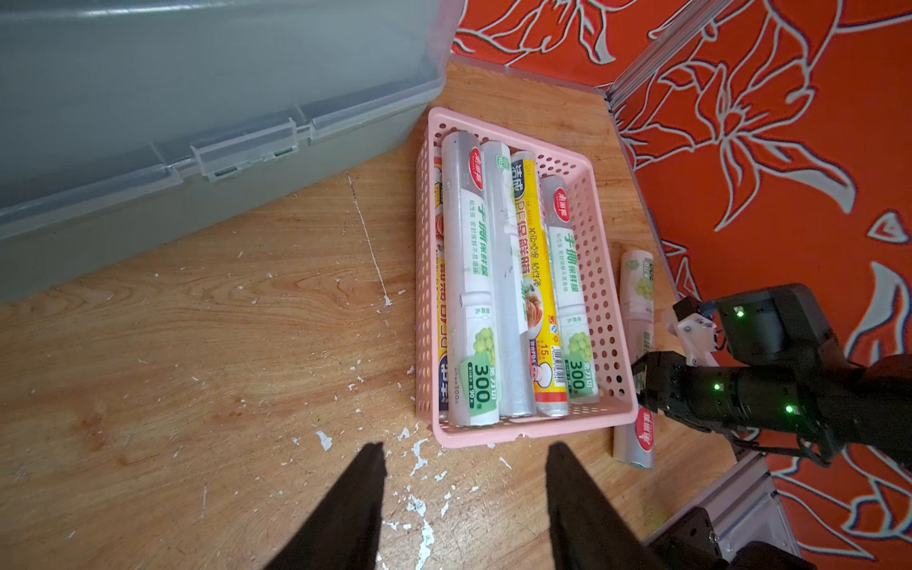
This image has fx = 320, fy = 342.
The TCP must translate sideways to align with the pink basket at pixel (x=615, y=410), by 18.2 cm to the right.
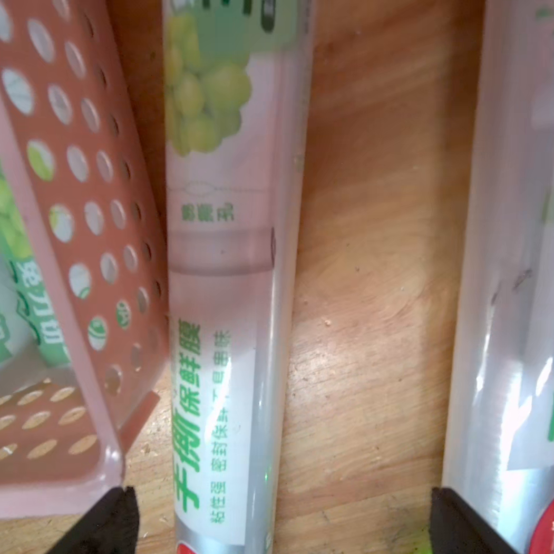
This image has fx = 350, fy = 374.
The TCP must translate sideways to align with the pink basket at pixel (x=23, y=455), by 8.7 cm to the left.
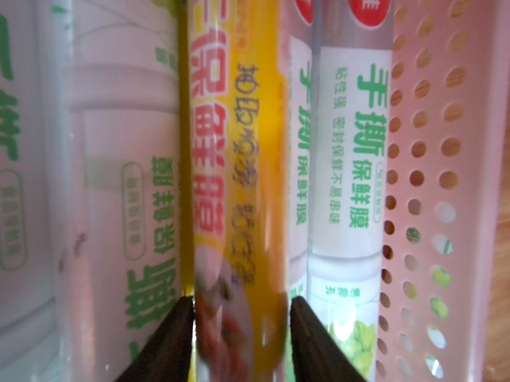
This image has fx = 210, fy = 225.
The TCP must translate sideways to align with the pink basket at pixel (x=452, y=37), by 9.9 cm to the right.
